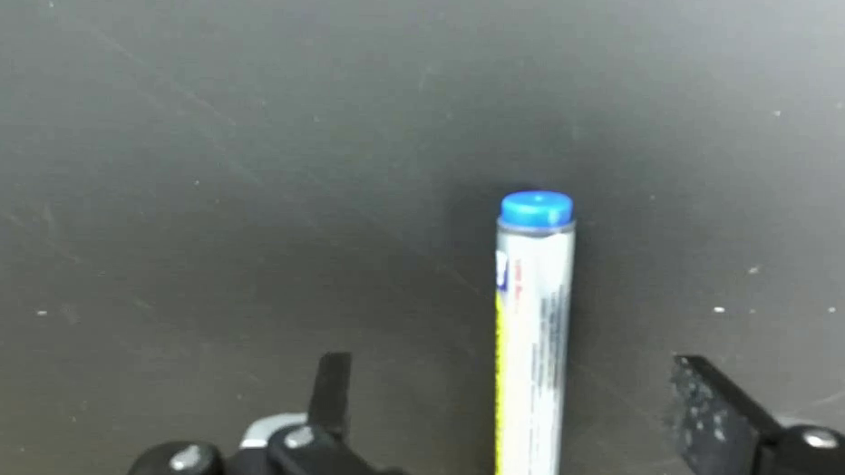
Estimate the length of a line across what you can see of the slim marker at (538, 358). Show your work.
Real size: about 1.8 cm
Endpoints: (496, 356), (566, 360)
Size in the image = sqrt((566 - 496)^2 + (360 - 356)^2) = 70 px
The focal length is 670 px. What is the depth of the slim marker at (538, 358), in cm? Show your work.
Depth = focal length * real size / size in the image = 670 * 1.8 / 70 = 17.2 cm
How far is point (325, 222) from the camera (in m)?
0.181
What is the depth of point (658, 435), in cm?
19.7
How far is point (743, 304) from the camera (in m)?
0.178
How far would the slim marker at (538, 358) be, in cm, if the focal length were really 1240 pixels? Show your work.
Depth = focal length * real size / size in the image = 1240 * 1.8 / 70 = 31.9 cm
